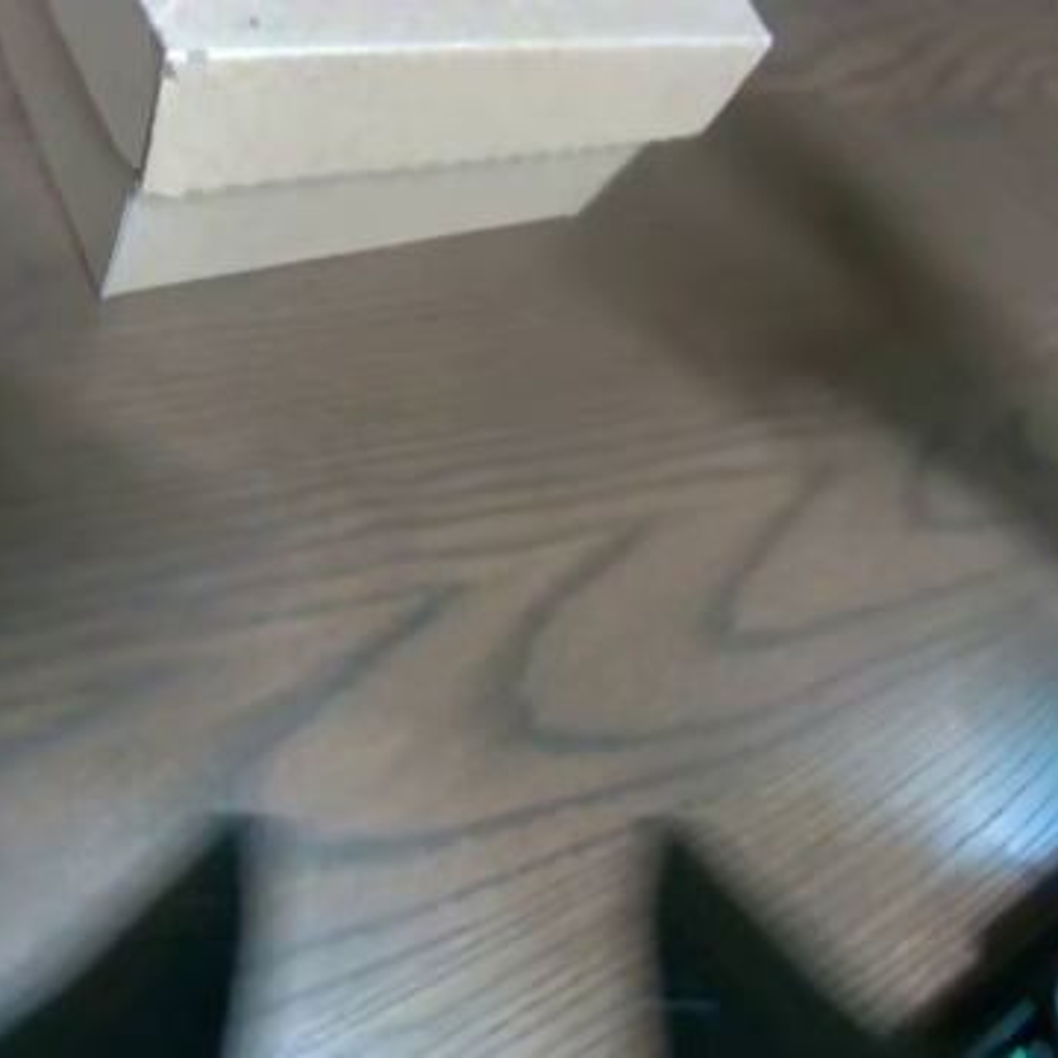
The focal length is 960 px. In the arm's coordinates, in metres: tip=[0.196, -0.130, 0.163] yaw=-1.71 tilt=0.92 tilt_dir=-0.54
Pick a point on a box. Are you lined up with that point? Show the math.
Box: pixel (271, 130)
Where the gripper would land, going straight down: (125, 878)
Error right in the image ≈ -0.003 m
Error up in the image ≈ 0.163 m
Image right, in the arm's axes = (cos(yaw), sin(yaw)) = (cos(-1.71), sin(-1.71)) = (-0.139, -0.990)
Image up, in the arm's axes = (-sin(yaw), cos(yaw)) = (0.990, -0.139)
Move = error right × image right + error up × image up = -0.003 × (-0.139, -0.990) + 0.163 × (0.990, -0.139) = (0.162, -0.020) m
Goal = tip + move = (0.196, -0.130) + (0.162, -0.020) = (0.358, -0.150) m
Distance to move = √(0.162² + (-0.020)²) = 0.163 m
Lined up (within 0.02 m)? 0.163 ≥ 0.02, so no
